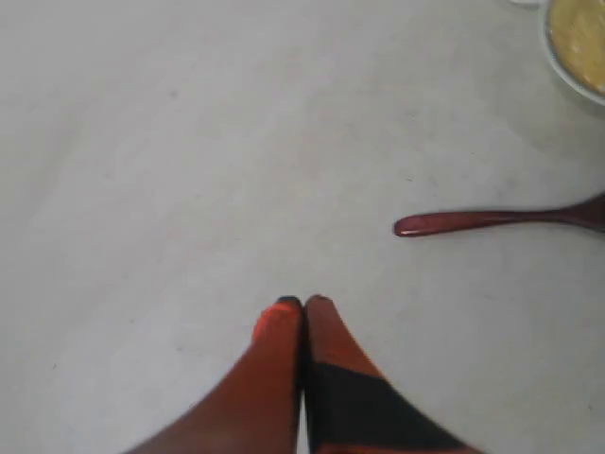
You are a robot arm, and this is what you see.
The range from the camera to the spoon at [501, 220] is 315 mm.
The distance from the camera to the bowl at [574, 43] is 296 mm.
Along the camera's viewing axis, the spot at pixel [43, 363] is 355 mm out.
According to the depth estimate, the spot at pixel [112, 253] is 370 mm from the camera.
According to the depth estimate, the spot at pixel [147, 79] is 412 mm from the camera.
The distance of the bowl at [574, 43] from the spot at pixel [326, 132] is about 173 mm.
